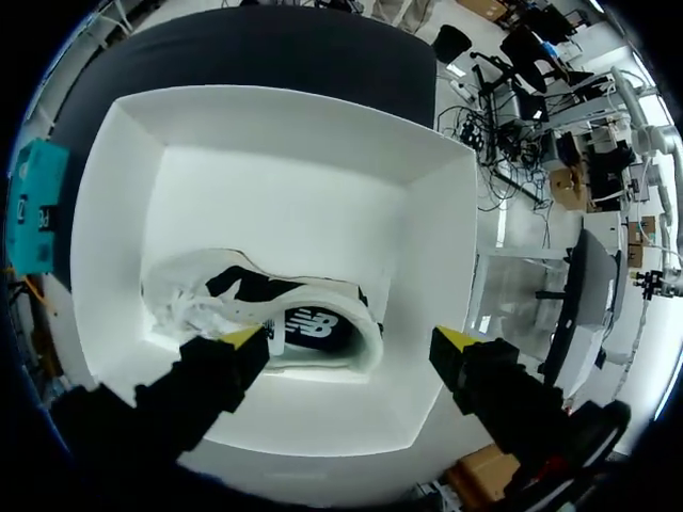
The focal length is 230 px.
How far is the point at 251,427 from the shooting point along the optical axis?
154 millimetres

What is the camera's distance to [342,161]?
0.853 feet

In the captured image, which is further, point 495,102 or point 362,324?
point 495,102

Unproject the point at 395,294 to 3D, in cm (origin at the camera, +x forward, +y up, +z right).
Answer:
(27.6, -5.6, 6.2)

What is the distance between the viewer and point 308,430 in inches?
6.84

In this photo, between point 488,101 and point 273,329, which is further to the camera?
point 488,101

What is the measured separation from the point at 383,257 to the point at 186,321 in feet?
0.825

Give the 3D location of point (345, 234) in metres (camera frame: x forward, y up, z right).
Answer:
(0.282, 0.021, -0.002)

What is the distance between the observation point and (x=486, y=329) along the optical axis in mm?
1235

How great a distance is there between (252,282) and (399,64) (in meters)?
0.426

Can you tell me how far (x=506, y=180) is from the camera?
4.102 ft

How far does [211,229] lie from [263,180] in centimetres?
9.1

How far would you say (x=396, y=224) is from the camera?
11.65 inches

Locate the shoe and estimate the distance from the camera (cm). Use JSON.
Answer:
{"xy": [268, 314], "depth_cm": 18.1}

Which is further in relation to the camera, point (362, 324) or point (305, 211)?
point (305, 211)

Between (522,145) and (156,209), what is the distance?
194.7 centimetres

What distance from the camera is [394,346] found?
254mm

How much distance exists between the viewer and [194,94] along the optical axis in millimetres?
121
